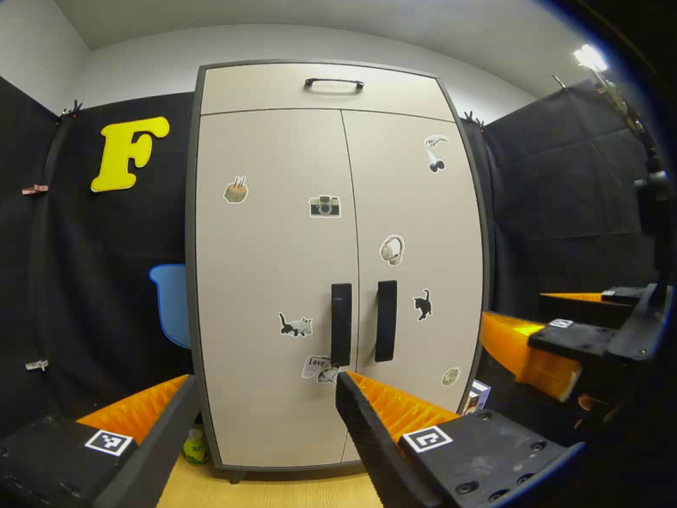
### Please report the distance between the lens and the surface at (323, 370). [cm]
42.6

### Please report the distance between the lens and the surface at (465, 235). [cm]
48.1

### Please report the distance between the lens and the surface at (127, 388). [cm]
64.2

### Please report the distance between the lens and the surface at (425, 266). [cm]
46.1

